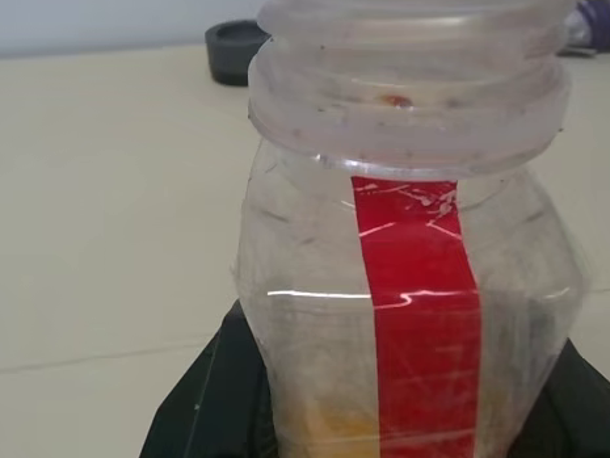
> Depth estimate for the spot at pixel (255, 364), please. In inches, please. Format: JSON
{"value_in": 2.6}
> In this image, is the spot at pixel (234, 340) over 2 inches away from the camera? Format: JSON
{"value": true}
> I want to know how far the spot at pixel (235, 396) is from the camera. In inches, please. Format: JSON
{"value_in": 2.4}
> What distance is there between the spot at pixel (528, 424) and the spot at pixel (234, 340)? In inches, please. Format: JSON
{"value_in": 1.6}
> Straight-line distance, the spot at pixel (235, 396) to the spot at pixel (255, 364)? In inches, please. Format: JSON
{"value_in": 0.2}
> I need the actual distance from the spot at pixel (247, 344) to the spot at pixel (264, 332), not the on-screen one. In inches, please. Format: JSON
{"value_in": 0.2}
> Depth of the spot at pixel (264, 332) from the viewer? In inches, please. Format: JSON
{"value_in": 2.6}
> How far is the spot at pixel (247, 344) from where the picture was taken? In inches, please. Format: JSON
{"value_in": 2.7}
